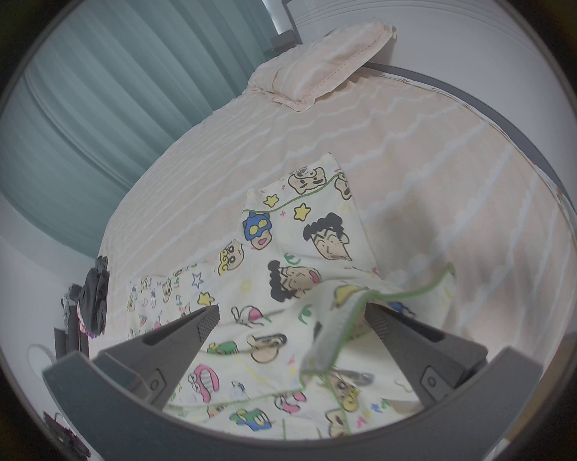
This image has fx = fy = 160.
How far away from the viewer does pixel (273, 141) sit (centimeters)? 29.2
Work out how far pixel (299, 137) is from pixel (273, 141). Give it in centimeters. 5.8
How far would I have to move to get from pixel (384, 258) to pixel (179, 113) in a straight line (centimeters)? 144.9
